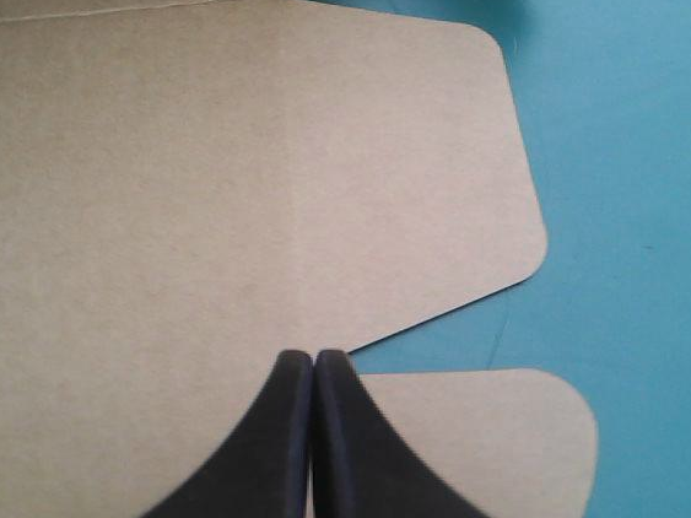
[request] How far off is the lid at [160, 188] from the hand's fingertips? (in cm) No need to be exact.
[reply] 14
